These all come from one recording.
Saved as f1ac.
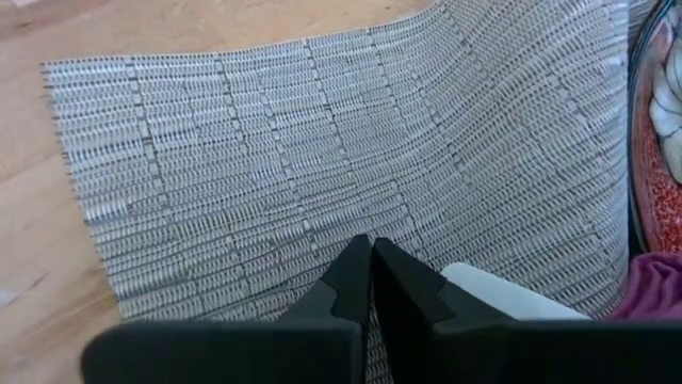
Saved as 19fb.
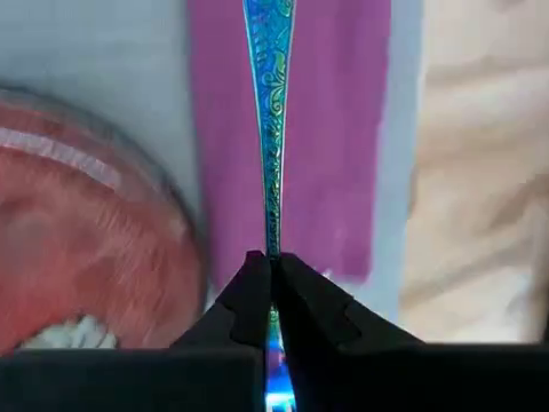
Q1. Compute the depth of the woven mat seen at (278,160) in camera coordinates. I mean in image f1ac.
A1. 10.8 cm

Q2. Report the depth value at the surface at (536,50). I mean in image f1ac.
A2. 10.9 cm

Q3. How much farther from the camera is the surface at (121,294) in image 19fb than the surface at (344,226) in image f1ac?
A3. 8.7 cm

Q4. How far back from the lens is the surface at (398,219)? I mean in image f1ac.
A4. 11.5 cm

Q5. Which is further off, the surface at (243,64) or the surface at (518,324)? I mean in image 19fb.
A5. the surface at (518,324)

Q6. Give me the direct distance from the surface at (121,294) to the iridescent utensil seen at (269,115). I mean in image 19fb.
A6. 15.2 cm

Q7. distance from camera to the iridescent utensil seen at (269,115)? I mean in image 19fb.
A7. 8.9 cm

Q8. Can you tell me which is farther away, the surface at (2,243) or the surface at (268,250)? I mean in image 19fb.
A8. the surface at (2,243)

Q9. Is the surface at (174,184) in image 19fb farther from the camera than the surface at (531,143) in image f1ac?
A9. yes

